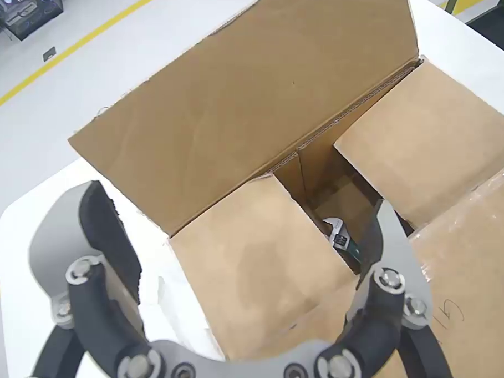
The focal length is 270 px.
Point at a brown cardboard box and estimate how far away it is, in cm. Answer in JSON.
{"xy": [265, 94], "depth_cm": 22.3}
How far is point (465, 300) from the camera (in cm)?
17.7
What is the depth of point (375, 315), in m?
0.072
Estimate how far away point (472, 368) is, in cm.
15.9
